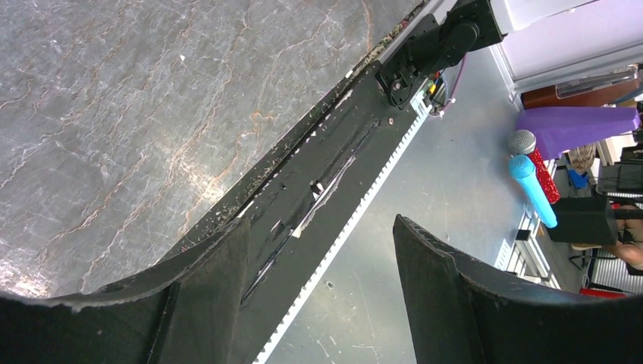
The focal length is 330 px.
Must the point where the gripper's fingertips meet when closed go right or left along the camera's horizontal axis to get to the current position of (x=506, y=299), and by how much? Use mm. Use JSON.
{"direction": "right", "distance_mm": 36}

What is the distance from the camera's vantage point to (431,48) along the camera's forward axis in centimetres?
47.4

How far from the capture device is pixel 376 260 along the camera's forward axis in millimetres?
451

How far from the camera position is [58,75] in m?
0.255

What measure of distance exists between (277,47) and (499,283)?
36.8cm

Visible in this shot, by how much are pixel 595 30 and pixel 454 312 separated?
0.819 meters

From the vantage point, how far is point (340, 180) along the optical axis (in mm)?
421

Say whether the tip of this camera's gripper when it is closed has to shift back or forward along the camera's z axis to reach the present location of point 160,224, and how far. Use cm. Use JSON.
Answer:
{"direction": "forward", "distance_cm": 14.3}

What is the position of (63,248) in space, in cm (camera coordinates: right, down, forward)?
(-20.3, 5.0, 25.0)

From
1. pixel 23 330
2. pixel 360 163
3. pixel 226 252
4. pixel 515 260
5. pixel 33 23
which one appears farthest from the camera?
pixel 515 260

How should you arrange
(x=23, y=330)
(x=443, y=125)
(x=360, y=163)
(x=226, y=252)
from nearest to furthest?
1. (x=23, y=330)
2. (x=226, y=252)
3. (x=360, y=163)
4. (x=443, y=125)

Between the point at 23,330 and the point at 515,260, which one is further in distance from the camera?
the point at 515,260

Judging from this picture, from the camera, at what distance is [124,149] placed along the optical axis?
10.98 inches

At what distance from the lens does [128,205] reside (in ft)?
0.913

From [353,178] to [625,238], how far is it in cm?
363.1

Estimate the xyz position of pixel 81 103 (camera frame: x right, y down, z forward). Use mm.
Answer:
(-198, -65, 263)

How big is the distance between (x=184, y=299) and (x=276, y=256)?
11.16 inches

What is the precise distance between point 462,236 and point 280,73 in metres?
0.425

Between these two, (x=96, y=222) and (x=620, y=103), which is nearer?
(x=96, y=222)

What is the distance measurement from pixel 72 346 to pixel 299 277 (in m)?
0.335

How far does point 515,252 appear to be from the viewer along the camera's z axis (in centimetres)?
71.3

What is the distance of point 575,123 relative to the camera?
67.0 cm

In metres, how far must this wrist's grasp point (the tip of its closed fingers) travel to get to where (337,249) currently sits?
0.270

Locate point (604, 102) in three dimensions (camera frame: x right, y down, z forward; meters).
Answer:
(0.605, -0.176, 0.709)

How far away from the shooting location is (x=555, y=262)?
3024 millimetres

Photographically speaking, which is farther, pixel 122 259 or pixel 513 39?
pixel 513 39

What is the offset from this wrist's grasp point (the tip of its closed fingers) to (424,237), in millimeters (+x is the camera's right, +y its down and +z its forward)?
(36, 0, -36)
